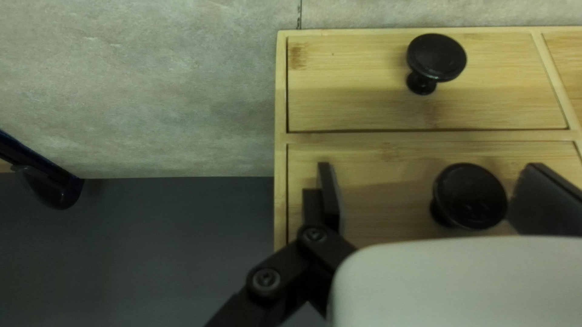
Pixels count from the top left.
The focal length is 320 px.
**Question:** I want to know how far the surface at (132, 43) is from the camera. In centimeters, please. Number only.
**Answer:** 22.3

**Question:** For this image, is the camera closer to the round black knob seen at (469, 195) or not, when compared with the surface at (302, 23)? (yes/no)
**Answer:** yes

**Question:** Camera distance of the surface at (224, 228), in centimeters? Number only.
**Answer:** 45.2

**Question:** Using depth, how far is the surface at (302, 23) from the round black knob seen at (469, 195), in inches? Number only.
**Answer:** 5.6

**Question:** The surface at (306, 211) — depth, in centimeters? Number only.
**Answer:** 12.4

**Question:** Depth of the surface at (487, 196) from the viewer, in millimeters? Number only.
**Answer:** 136

